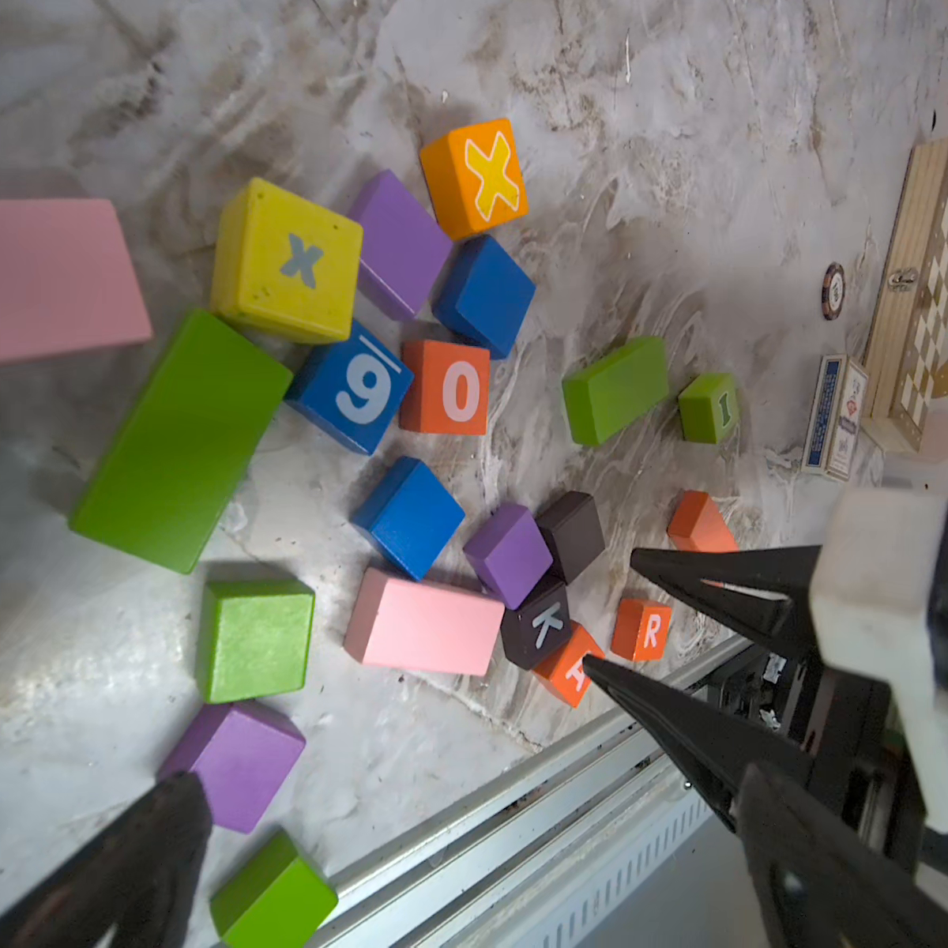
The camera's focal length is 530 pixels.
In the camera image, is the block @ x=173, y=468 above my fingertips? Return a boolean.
True.
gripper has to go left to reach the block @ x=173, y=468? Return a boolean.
True
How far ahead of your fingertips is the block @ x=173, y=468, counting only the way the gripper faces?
62 millimeters.
